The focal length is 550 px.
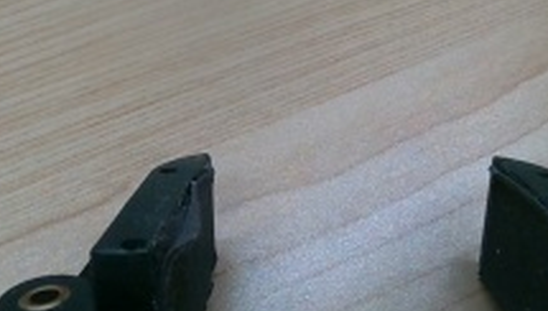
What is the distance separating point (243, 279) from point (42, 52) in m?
0.082

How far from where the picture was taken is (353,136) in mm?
125

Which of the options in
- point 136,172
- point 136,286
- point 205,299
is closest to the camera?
point 136,286

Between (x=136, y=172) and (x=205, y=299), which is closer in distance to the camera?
(x=205, y=299)

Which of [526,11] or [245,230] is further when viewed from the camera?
[526,11]

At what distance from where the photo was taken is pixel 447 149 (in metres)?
0.122

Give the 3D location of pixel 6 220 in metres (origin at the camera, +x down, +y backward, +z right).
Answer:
(0.013, -0.115, -0.055)

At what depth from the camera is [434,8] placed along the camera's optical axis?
0.490 feet

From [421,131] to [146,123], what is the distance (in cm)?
6.3

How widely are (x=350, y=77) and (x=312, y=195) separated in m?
0.035

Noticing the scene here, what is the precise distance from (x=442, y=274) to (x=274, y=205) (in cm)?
3.6

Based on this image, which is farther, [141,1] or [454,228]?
[141,1]

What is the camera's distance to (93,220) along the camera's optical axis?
114 millimetres

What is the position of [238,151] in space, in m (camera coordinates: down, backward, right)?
(-0.001, -0.123, -0.008)

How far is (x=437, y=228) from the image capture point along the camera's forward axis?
4.33 inches

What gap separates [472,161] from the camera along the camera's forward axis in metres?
0.119

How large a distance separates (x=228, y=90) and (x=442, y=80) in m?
0.052

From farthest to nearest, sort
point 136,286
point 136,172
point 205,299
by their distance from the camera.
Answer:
point 136,172, point 205,299, point 136,286

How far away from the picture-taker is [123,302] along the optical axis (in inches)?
2.64

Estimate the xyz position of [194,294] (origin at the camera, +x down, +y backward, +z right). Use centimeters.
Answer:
(2.1, -8.2, -1.2)

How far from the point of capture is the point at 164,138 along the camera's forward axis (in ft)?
0.413

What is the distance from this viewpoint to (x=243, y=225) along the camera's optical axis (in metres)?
0.112

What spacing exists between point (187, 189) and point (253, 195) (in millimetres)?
36
